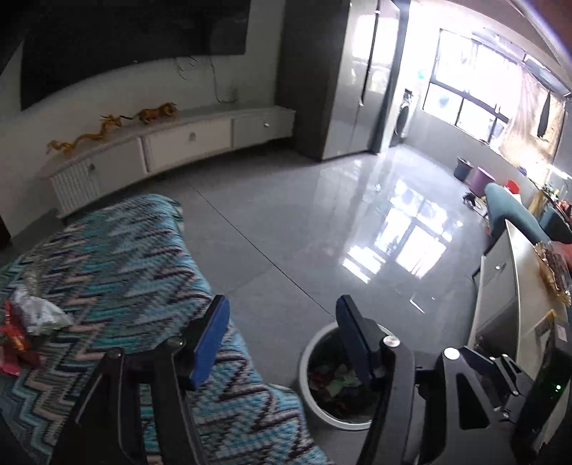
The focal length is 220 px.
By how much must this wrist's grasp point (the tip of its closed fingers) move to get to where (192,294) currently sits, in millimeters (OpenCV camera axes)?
(-101, 25, 96)

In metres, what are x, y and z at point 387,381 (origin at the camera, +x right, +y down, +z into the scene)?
(0.037, 0.050, 0.060)

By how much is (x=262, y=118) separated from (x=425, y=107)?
300.5 cm

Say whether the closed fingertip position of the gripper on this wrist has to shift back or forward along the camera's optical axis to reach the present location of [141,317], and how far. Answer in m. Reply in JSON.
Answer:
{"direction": "forward", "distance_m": 0.062}

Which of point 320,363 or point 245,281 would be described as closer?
point 320,363

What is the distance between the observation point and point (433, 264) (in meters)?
0.99

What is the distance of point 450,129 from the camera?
2.33 m

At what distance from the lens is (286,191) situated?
4.268 ft

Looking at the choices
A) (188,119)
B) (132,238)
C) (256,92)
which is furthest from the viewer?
(256,92)

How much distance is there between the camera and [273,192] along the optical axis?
1269mm

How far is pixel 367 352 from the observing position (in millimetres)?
76

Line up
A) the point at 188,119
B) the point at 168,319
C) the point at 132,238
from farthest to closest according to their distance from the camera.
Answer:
the point at 188,119 > the point at 132,238 > the point at 168,319

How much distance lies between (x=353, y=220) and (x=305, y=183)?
42.9cm

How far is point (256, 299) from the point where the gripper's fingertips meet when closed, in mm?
651

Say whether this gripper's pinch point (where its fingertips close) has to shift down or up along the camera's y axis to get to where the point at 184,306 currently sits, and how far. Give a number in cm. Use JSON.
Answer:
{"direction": "down", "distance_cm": 3.6}

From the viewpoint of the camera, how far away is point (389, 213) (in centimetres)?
129.4

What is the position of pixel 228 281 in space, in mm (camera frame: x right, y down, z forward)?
(-204, 151, 792)

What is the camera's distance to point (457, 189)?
79.08 inches

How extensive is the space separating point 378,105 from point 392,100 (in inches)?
9.19

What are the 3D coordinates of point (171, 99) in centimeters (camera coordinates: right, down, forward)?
(-73.8, -93.5, 109.4)

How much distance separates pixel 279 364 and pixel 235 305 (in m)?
0.25

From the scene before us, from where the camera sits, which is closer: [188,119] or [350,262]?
[350,262]

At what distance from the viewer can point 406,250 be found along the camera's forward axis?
1.04 m

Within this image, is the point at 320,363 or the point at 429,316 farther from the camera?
the point at 429,316

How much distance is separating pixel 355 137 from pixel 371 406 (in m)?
1.99

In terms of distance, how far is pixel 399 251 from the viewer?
1.03m

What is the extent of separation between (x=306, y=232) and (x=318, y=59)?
130.0cm
